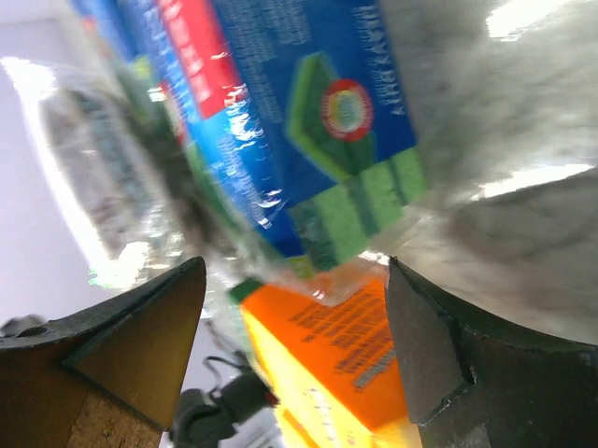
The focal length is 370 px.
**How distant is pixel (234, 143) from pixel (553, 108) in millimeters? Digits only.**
89

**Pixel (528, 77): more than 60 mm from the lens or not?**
yes

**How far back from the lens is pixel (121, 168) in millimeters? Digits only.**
179

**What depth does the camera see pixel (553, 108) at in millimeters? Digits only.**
97

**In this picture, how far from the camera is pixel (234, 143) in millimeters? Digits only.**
110

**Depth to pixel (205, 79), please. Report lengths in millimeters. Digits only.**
108

